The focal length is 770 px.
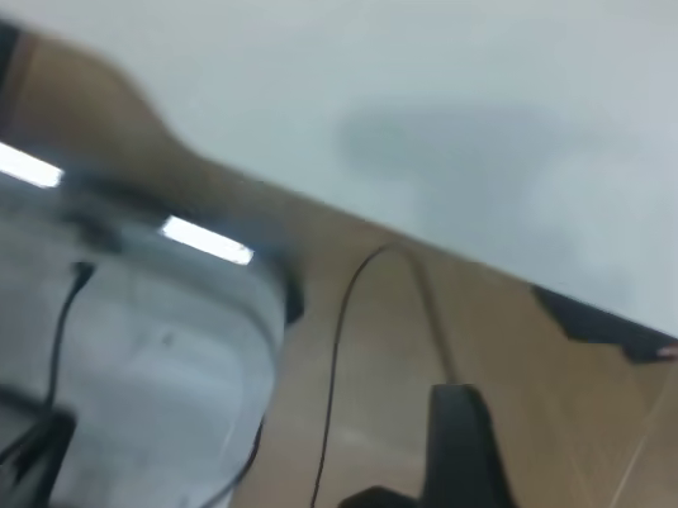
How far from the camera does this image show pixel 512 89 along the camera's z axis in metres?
0.355

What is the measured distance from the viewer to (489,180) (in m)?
0.362

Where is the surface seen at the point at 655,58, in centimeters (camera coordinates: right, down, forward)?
(14.2, -8.8, 35.4)

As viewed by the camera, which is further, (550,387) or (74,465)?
(550,387)

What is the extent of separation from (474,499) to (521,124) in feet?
0.944

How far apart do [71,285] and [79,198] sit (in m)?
0.245

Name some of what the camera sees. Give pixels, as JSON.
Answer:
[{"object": "thin cable", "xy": [333, 368]}]

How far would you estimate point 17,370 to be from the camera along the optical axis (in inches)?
25.92

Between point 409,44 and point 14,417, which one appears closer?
point 409,44

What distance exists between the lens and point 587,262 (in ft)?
1.209

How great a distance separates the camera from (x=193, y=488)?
0.675m

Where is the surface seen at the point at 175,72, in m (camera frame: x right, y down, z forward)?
(-0.075, -0.083, 0.351)

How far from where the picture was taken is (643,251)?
0.368m

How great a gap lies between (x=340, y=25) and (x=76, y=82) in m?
0.895

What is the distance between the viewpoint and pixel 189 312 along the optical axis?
26.83 inches

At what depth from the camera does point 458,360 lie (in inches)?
48.80

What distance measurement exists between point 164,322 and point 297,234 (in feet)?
1.752
